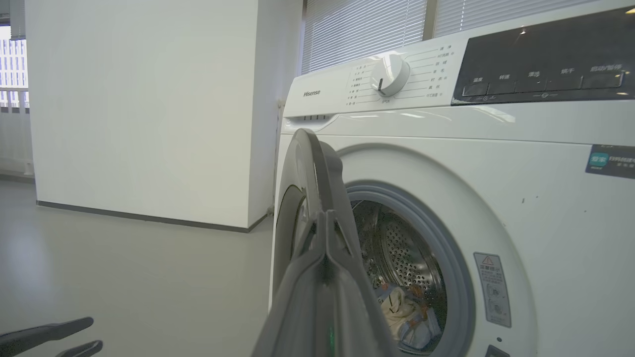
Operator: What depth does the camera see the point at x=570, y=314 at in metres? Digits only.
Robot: 0.20
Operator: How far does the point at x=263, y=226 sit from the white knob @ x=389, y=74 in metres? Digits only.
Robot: 1.78
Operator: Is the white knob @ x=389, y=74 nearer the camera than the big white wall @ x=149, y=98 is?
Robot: Yes.
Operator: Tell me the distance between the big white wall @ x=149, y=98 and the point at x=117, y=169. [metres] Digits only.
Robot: 0.54
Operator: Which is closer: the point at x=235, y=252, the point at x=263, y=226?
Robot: point at x=235, y=252
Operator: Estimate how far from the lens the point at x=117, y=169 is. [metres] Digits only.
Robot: 1.62
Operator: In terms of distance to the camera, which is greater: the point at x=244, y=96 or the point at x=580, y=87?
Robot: point at x=244, y=96
